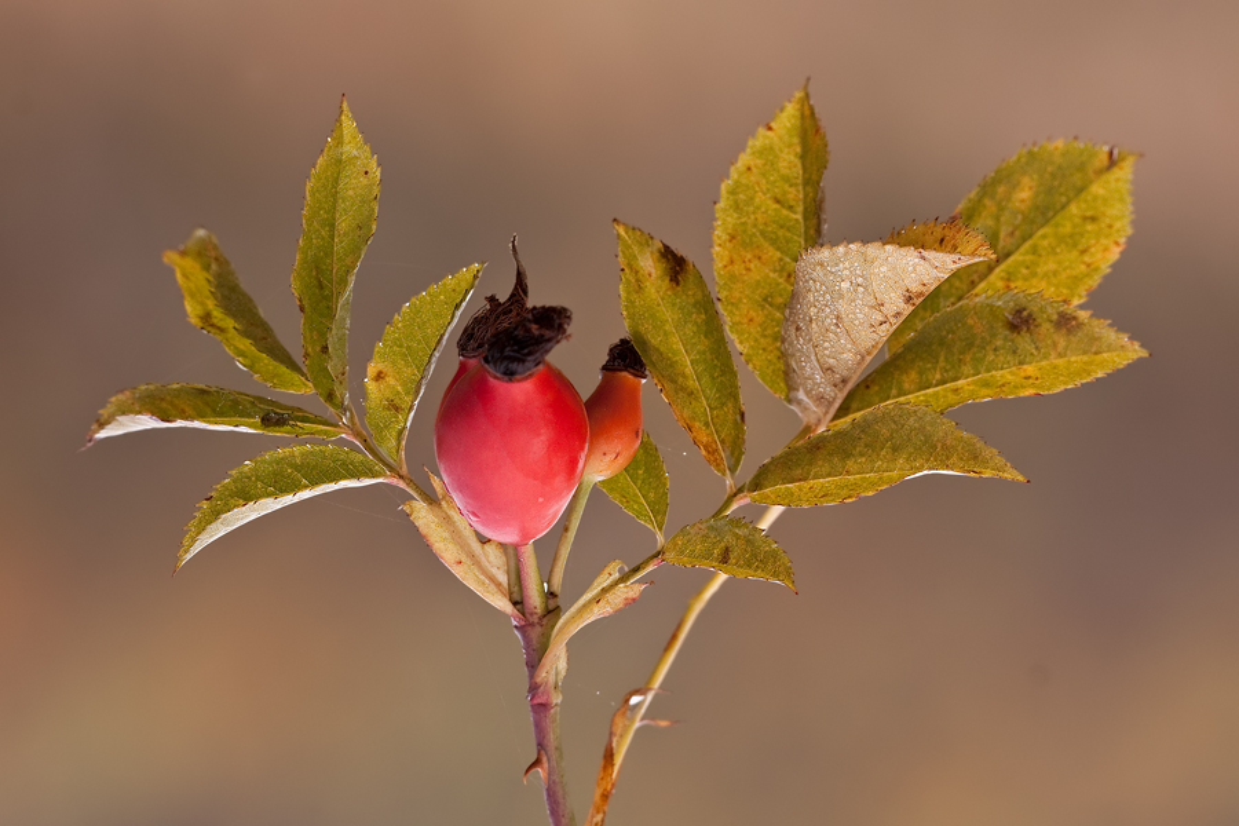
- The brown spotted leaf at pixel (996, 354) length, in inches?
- Probably 1.0 in.
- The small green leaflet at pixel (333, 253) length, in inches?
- Probably 1.0 in.
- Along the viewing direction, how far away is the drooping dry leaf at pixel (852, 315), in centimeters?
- Looks like 10.5 cm.
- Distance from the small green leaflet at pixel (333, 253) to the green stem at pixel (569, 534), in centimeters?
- That's roughly 3.2 cm.
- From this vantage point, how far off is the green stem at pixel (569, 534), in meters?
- That's 0.108 m.
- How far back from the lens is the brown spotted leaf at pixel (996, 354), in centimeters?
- It's roughly 10.7 cm from the lens.
